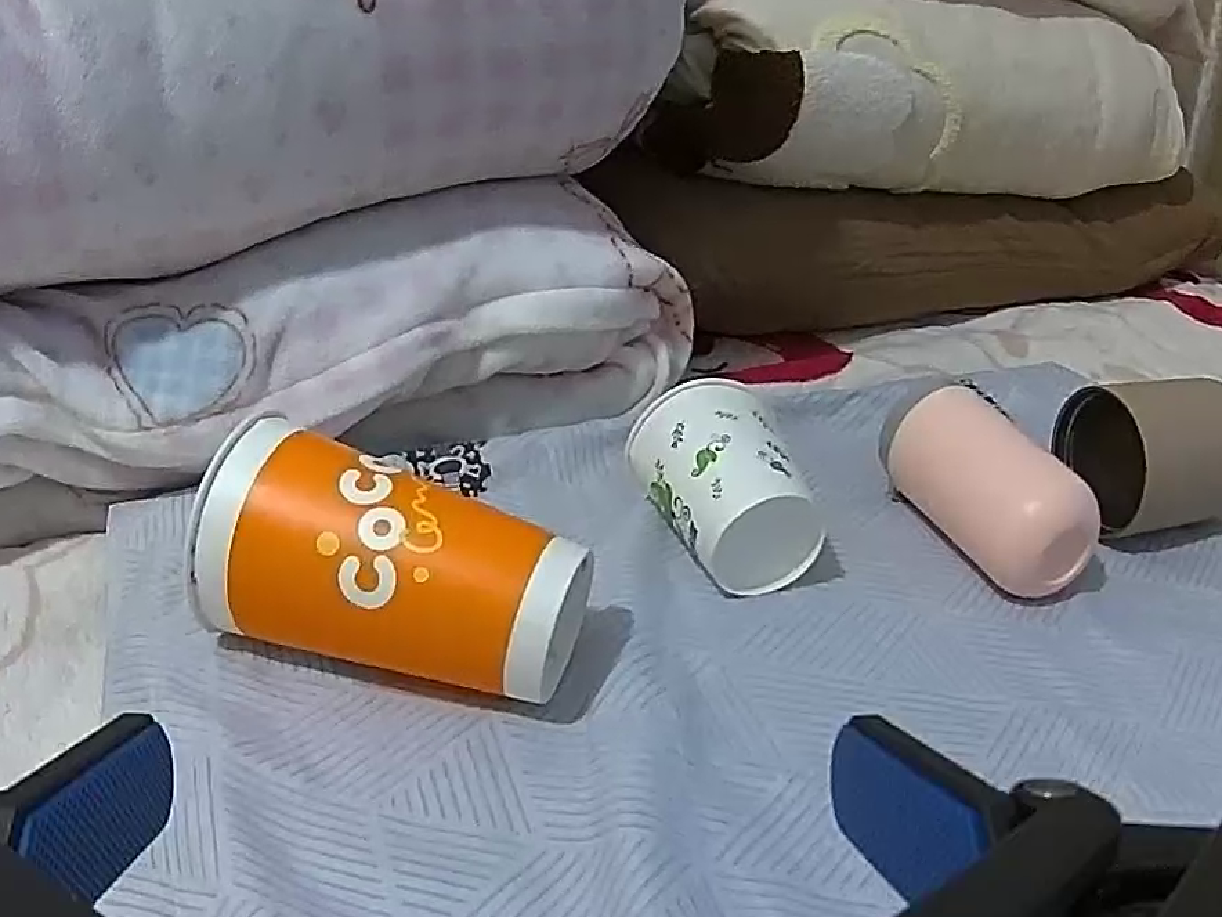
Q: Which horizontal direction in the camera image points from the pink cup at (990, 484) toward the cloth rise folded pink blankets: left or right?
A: left
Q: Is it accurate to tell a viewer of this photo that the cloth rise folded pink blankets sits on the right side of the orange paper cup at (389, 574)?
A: no
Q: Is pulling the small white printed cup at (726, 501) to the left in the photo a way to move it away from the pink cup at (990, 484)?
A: yes
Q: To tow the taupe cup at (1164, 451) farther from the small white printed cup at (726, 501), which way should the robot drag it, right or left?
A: right
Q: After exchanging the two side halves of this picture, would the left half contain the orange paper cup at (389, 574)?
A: no
